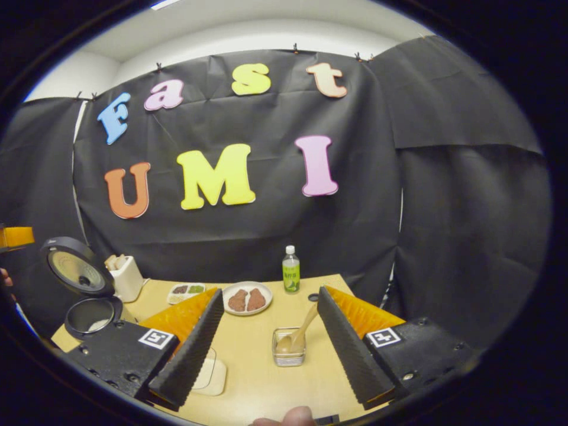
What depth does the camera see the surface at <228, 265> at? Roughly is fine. 34 inches or so.
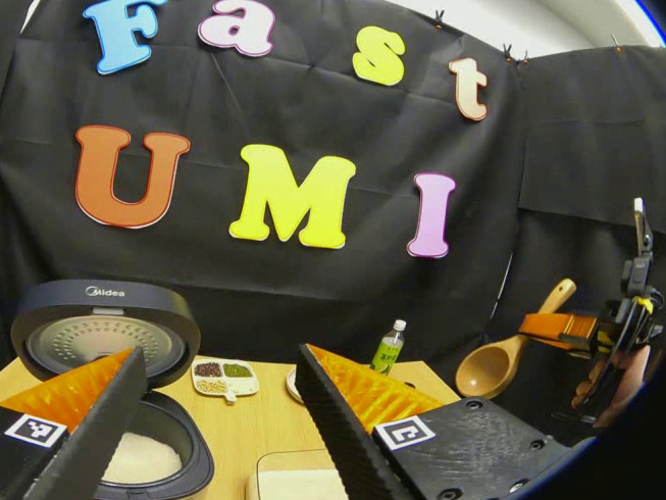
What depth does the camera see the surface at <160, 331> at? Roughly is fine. 13 inches or so.
